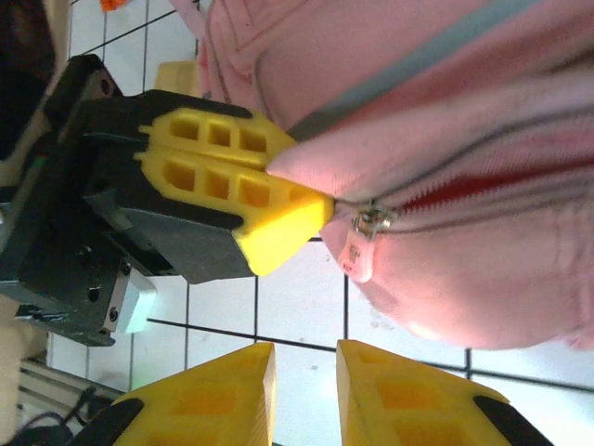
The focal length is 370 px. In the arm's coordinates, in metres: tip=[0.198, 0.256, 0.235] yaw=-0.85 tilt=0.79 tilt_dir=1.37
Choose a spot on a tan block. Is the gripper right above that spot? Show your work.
Tan block: pixel (176, 74)
Going straight down, the gripper lands at: (454, 301)
Error right in the picture ≈ -0.258 m
Error up in the picture ≈ 0.245 m
Picture right, in the arm's axes = (cos(yaw), sin(yaw)) = (cos(-0.85), sin(-0.85)) = (0.660, -0.751)
Picture up, in the arm's axes = (-sin(yaw), cos(yaw)) = (0.751, 0.660)
Move = error right × picture right + error up × picture up = -0.258 × (0.660, -0.751) + 0.245 × (0.751, 0.660) = (0.014, 0.355) m
Goal = tip + move = (0.198, 0.256) + (0.014, 0.355) = (0.212, 0.611) m
Distance to move = √(0.014² + 0.355²) = 0.355 m
Lined up (within 0.02 m)? 0.355 ≥ 0.02, so no
